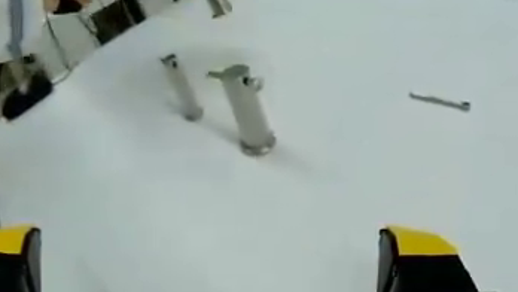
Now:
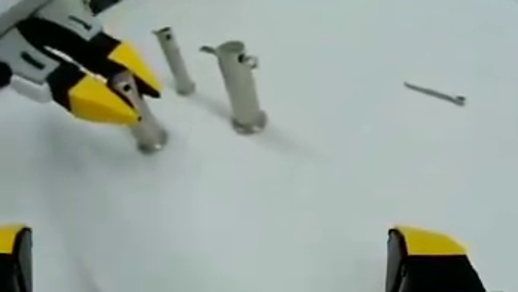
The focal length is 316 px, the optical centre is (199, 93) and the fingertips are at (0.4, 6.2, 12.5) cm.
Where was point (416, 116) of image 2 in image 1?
[420, 125]
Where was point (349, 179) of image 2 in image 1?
[354, 192]
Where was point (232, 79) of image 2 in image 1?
[239, 102]
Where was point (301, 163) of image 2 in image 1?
[306, 180]
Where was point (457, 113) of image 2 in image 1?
[462, 120]
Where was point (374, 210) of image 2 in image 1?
[378, 220]
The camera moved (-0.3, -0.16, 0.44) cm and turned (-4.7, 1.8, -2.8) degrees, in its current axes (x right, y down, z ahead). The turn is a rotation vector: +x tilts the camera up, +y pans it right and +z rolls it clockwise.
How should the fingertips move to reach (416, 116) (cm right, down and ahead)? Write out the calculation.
In image 1: (420, 125)
Lens distortion: too large to triangulate
Depth ≈ 17.9 cm
Right of the camera ≈ 14.8 cm
Down from the camera ≈ 1.6 cm
Offset = (right, down, depth) - fingertips = (14.8, 1.6, 17.9) - (0.4, 6.2, 12.5) = (14.4, -4.6, 5.4) cm
Between the fingers? no
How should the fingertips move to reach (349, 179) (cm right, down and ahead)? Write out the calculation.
In image 1: (354, 192)
Lens distortion: too large to triangulate
Depth ≈ 16.4 cm
Right of the camera ≈ 8.7 cm
Down from the camera ≈ 5.0 cm
Offset = (right, down, depth) - fingertips = (8.7, 5.0, 16.4) - (0.4, 6.2, 12.5) = (8.3, -1.2, 3.9) cm
Between the fingers? no
